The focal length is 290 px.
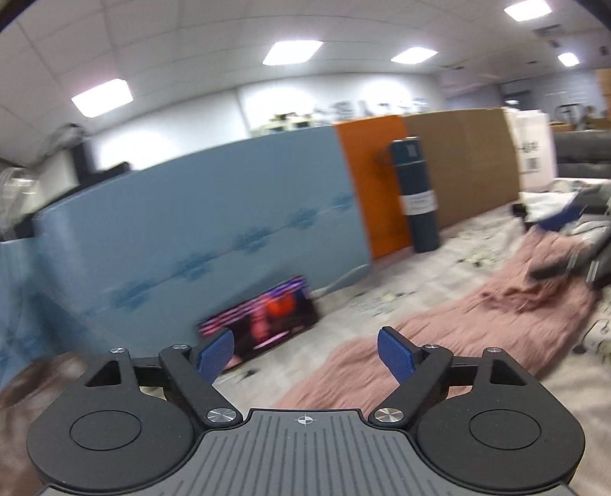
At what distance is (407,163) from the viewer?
479 millimetres

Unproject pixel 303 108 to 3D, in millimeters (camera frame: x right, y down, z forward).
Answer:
(-49, -2342, 3888)

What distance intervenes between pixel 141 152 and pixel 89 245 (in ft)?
12.420

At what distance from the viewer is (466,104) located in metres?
4.734

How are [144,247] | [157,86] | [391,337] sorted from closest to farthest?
[391,337], [144,247], [157,86]

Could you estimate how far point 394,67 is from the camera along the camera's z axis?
411.3 centimetres

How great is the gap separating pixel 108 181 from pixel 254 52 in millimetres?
3358

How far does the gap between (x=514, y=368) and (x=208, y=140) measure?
406.0 cm

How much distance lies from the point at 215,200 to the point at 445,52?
5240 mm

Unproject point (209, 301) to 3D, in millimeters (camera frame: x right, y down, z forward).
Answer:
(-122, 48, 343)

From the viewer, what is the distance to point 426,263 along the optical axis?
0.459 meters

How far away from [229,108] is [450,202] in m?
3.817

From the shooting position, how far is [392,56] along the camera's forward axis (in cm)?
357.8

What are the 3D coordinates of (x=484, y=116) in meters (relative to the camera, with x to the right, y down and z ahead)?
(0.484, -0.399, 0.587)

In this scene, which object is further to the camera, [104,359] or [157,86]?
[157,86]

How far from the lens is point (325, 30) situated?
8.062 ft

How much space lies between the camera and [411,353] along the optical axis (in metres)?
0.104

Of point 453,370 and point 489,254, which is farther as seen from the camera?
point 489,254

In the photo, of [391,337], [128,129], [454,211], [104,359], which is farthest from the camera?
[128,129]

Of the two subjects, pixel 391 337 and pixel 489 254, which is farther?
pixel 489 254

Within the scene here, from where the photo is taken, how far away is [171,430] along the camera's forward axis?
51 millimetres

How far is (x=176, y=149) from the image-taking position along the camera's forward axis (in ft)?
10.931

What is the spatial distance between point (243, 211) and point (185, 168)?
96 millimetres
